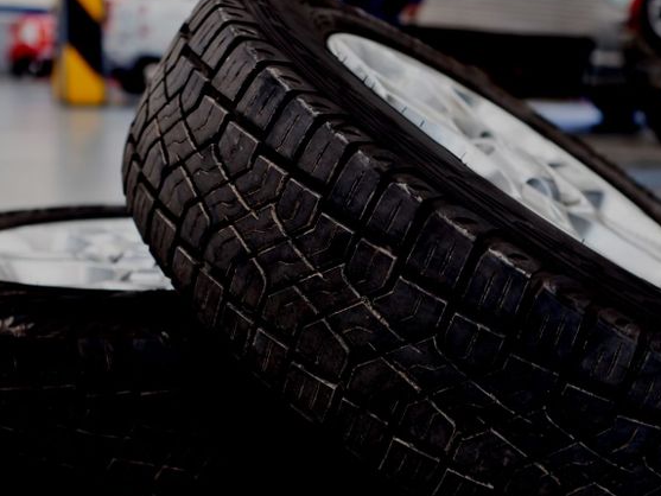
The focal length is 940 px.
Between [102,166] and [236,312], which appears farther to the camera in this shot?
[102,166]

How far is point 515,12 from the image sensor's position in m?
5.81

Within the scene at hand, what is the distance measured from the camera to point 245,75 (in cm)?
86

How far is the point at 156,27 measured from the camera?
7.43m

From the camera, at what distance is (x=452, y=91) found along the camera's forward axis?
1.38 m

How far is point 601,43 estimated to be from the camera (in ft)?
19.2

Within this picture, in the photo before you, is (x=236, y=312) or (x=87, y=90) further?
(x=87, y=90)

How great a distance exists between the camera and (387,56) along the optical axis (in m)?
1.32

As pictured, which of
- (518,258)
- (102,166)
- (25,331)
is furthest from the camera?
(102,166)

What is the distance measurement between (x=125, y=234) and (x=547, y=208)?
65 centimetres

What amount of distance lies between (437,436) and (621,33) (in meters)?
5.47

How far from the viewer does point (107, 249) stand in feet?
4.52

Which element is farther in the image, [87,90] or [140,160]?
[87,90]

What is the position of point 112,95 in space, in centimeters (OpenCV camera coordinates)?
(-213, -148, 910)

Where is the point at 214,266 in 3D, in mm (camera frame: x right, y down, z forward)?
(-101, 16, 813)

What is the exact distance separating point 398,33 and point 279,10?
339 mm

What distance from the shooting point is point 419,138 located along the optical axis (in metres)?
0.87

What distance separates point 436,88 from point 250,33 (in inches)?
19.2

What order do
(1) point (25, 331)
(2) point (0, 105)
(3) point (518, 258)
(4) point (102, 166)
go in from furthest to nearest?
(2) point (0, 105), (4) point (102, 166), (1) point (25, 331), (3) point (518, 258)

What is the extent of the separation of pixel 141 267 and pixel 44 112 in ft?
19.7

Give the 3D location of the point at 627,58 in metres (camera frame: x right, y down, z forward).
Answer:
(1.78, -1.13, 5.71)

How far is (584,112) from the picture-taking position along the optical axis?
8.88 m

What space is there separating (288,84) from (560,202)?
22.1 inches
